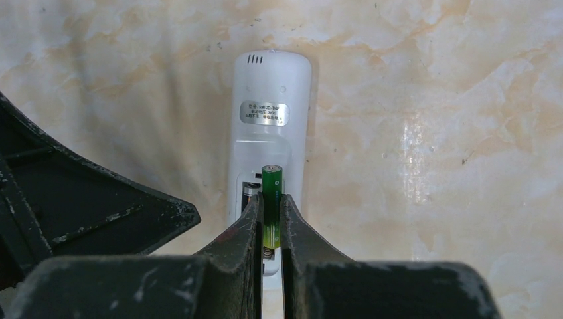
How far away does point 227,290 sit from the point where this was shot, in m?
Roughly 0.045 meters.

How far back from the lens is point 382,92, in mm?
Roughly 168 millimeters.

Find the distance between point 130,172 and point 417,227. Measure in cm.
Roughly 19.1 centimeters.

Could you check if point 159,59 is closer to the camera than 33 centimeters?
Yes.

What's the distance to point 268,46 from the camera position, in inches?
Roughly 6.8 inches.

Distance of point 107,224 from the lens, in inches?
Roughly 5.2 inches.

